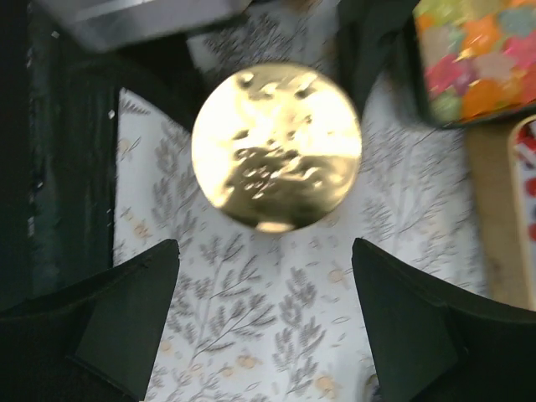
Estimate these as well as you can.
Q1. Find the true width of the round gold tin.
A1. 8.0 cm.

